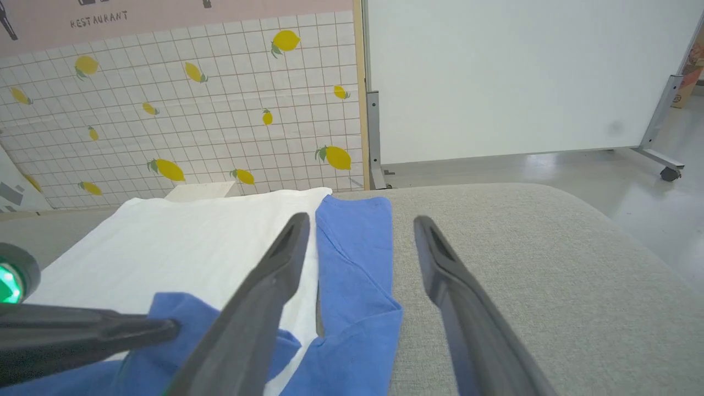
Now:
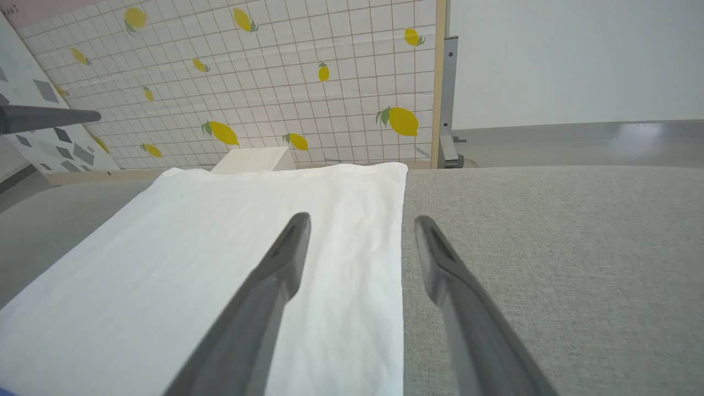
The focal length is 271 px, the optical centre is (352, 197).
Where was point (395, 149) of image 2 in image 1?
[333, 181]
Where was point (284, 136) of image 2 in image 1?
[230, 172]
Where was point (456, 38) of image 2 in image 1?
[377, 92]
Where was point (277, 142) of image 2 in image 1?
[224, 177]
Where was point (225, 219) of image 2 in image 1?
[188, 234]
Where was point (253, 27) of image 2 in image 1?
[203, 79]
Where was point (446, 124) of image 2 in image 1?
[376, 160]
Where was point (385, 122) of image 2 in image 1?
[323, 158]
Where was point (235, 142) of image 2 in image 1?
[181, 178]
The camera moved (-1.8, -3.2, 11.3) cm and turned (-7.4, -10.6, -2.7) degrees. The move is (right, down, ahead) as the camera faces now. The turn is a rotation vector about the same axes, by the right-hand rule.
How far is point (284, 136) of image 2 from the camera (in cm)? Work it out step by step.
Match in image 1: (230, 172)
Lens distortion: small
Corrected for the turn = (230, 172) rotated by (7.4, 10.6, 2.7) degrees = (286, 134)
Shift in x = 286 − 284 = 2 px, too small to triangulate
Depth by eye ≈ 88.3 cm
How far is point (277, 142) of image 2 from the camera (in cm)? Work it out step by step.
Match in image 1: (224, 177)
Lens distortion: small
Corrected for the turn = (224, 177) rotated by (7.4, 10.6, 2.7) degrees = (281, 139)
Shift in x = 281 − 277 = 4 px, too small to triangulate
Depth by eye ≈ 90.1 cm
